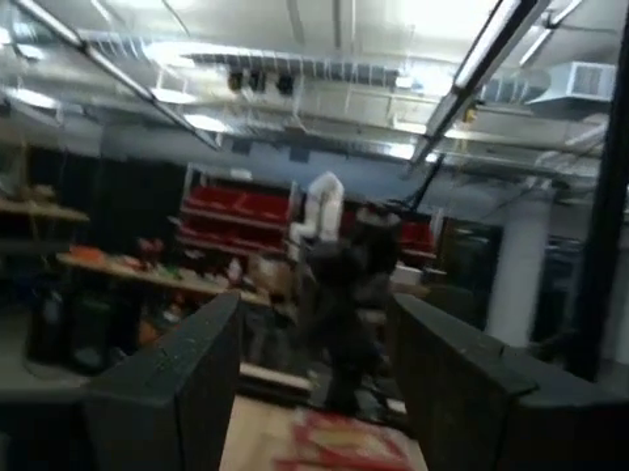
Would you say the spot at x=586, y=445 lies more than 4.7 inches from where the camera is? nope
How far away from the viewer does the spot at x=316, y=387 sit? around 30.5 inches
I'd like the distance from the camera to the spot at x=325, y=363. around 30.6 inches
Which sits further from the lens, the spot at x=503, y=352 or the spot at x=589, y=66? the spot at x=589, y=66
